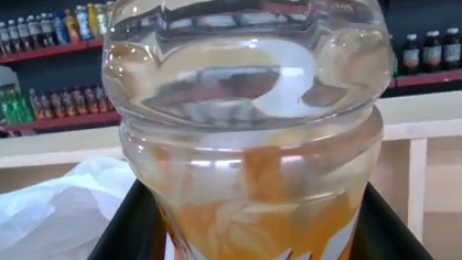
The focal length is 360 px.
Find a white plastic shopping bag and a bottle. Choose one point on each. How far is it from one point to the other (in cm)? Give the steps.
White plastic shopping bag: pixel (3, 258), depth ≈ 51.0 cm
Bottle: pixel (451, 40), depth ≈ 158.4 cm
Gap in the image plane ≈ 151.6 cm
Depth gap = 158.4 − 51.0 = 107.4 cm
Straight-line distance = √(gap in the image plane² + depth gap²) = √(151.6² + 107.4²) = 185.8 cm
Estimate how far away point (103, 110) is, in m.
2.010
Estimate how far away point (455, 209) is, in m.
0.532
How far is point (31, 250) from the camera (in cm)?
53.2
